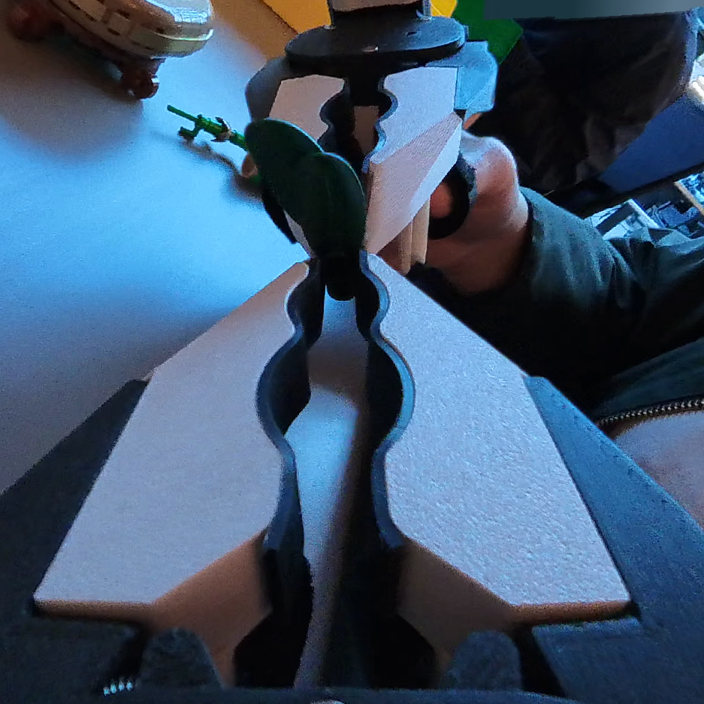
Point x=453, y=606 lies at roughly 6.9 cm from the camera.
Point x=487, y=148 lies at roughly 25.8 cm from the camera.
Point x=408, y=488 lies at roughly 7.8 cm from the camera.
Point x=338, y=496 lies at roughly 24.8 cm from the camera.
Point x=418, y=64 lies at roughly 22.0 cm from the camera.
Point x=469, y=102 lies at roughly 18.7 cm from the camera.
